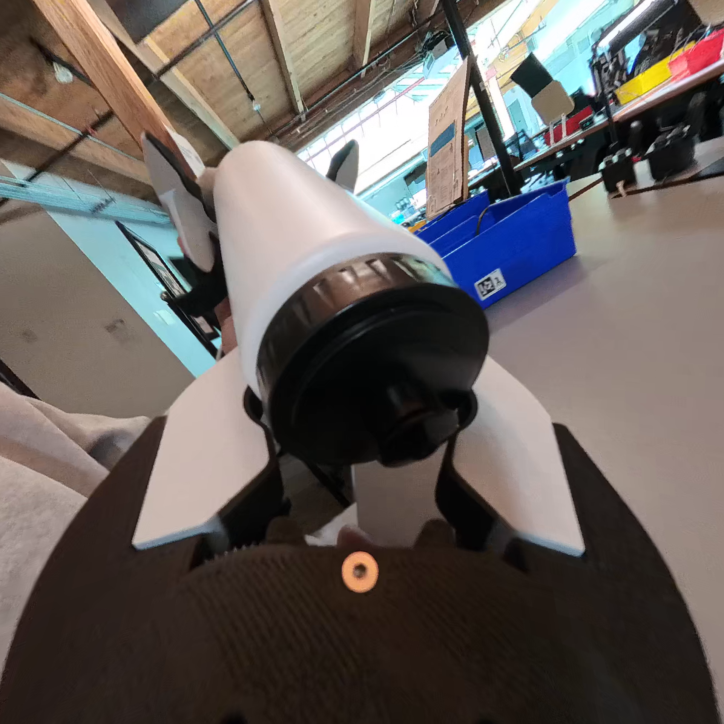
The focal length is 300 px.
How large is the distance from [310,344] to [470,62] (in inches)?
57.72

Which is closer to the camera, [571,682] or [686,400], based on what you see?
[571,682]

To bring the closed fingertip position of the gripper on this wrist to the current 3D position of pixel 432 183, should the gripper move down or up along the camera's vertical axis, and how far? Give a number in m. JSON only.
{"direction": "up", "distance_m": 0.760}

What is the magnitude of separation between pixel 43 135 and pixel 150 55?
1.220 m

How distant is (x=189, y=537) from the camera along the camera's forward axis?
0.193ft

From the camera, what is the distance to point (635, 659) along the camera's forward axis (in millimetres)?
45

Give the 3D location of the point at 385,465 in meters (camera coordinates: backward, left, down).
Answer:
(-0.082, -0.006, 0.028)

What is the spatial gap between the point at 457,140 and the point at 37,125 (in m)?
3.956

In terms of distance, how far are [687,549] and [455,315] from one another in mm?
159

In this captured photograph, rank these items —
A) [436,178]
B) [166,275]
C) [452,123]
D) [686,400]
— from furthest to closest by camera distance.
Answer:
[436,178] → [452,123] → [166,275] → [686,400]

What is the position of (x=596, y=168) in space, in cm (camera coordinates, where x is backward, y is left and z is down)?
(-239.9, -185.1, -152.6)

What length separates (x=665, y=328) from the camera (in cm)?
23.9

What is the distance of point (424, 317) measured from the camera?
2.77 inches

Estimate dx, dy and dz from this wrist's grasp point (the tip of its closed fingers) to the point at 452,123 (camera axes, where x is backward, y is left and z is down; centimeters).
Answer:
(-97.3, -33.3, -87.0)

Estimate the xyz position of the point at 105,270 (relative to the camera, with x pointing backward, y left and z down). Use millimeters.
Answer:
(-3561, 3004, -1068)

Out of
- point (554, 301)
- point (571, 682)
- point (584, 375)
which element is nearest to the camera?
point (571, 682)

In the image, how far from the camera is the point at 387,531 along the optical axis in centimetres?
22.3

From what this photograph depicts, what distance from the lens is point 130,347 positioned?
3.723 metres

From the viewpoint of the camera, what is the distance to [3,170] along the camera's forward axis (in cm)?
307.5

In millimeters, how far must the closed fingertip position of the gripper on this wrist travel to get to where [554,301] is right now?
330

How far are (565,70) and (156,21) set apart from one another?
585.0cm

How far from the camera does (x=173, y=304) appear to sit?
0.806m

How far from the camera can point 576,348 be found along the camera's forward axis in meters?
0.275

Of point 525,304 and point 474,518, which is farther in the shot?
point 525,304

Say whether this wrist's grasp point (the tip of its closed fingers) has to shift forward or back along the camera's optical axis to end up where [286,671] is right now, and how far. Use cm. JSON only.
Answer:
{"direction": "back", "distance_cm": 10.5}

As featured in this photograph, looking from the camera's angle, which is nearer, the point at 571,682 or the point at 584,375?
the point at 571,682

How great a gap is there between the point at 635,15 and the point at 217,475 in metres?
2.512
